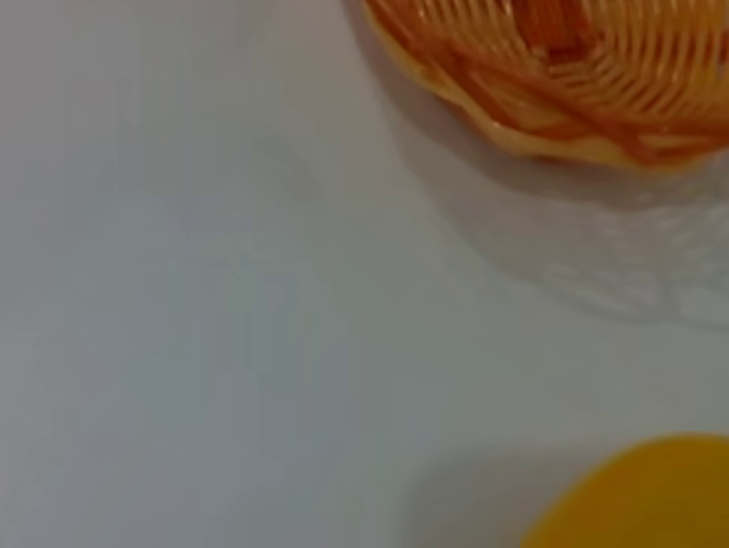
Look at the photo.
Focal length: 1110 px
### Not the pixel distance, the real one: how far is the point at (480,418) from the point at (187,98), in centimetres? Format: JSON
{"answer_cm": 10.1}

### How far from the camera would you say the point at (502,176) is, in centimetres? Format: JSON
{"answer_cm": 25.5}

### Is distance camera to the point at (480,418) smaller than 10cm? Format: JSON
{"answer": false}

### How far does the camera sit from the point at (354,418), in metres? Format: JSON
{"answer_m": 0.224}

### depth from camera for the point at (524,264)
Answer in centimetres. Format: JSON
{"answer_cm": 24.5}

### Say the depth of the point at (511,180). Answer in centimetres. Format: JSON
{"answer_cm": 25.5}

